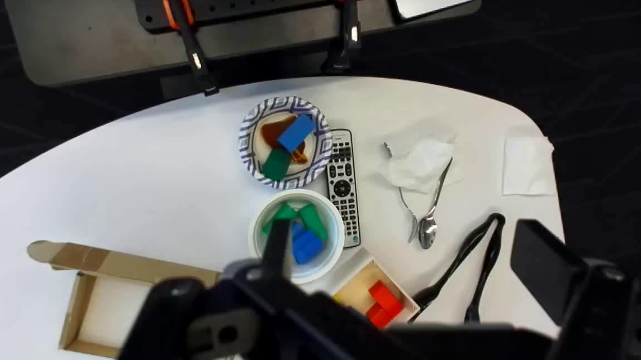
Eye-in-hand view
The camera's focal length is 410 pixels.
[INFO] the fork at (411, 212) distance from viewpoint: 30 inches.
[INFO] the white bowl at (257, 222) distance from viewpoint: 26 inches.
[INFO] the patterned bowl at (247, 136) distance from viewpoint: 26 inches.
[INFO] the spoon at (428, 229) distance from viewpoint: 29 inches.
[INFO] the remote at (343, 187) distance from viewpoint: 28 inches.
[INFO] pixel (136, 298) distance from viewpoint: 27 inches.
